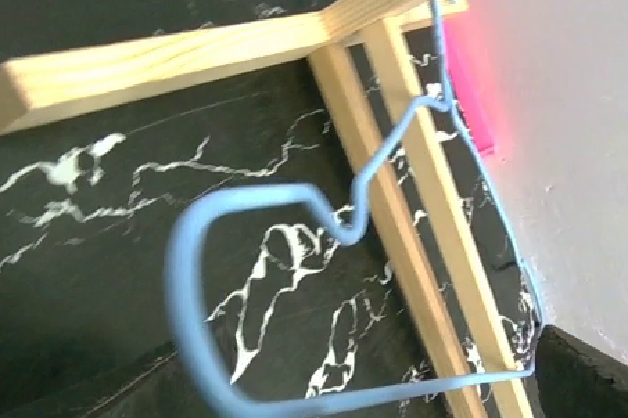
right or left: where does the wooden rack at <38, 90> have to go to get to the wooden stick at <333, 67>? right
Imagine the robot picked up the wooden stick at <333, 67> and placed it at the wooden rack at <38, 90>. Would it have moved the object closer to the camera or farther from the camera? closer
